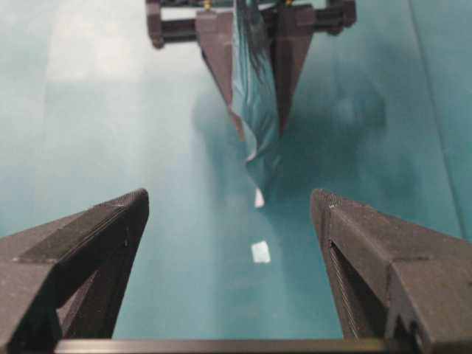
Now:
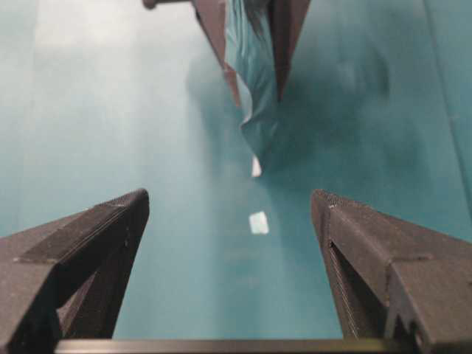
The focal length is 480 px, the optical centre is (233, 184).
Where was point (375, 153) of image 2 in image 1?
[373, 186]
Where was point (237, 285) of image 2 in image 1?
[240, 313]
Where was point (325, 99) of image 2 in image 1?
[325, 133]
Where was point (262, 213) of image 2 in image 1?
[263, 243]
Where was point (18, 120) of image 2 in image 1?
[30, 152]
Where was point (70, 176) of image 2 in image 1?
[79, 206]
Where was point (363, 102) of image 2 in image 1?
[361, 136]
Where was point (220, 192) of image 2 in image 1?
[224, 223]
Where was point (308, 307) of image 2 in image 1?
[309, 336]
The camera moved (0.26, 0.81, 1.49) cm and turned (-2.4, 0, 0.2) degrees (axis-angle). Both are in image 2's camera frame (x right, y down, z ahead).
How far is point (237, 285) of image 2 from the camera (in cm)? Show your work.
In image 1: (240, 313)
Lens distortion: small
With the camera's turn undone = (240, 313) rotated by (2.4, 0, -0.2) degrees = (240, 292)
Disparity in y = 292 - 285 = 7 px, too small to triangulate
Depth ~ 34.2 cm
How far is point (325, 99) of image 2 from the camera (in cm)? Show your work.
In image 1: (325, 133)
Lens distortion: small
With the camera's turn undone = (325, 133) rotated by (2.4, 0, -0.2) degrees = (325, 112)
Disparity in y = 112 - 99 = 13 px
Pixels from centre = 112 - 184 = -72 px
Depth = (focal length * move down - pixels from centre * move ahead) / disparity = (480 * 0.81 - (-72) * 1.49) / 13 = (388.8 - (-107.28)) / 13 = 496.08 / 13 = 38.2 cm
